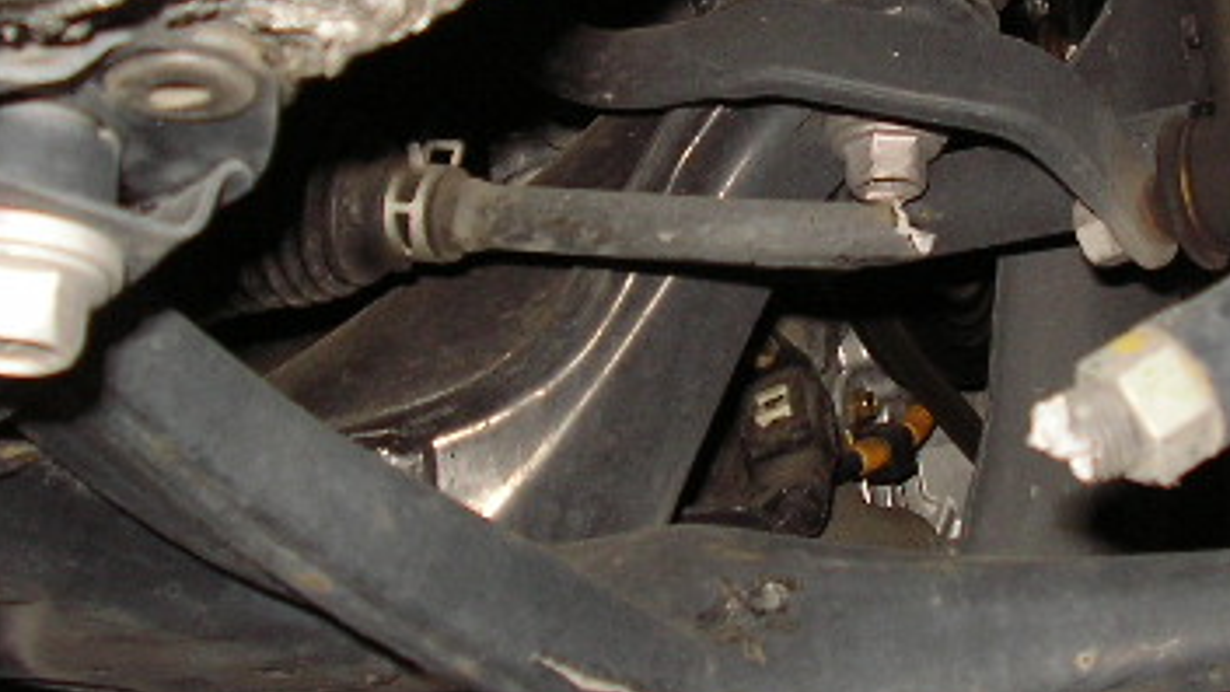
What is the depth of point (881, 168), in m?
0.622
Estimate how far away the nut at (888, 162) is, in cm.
63.0
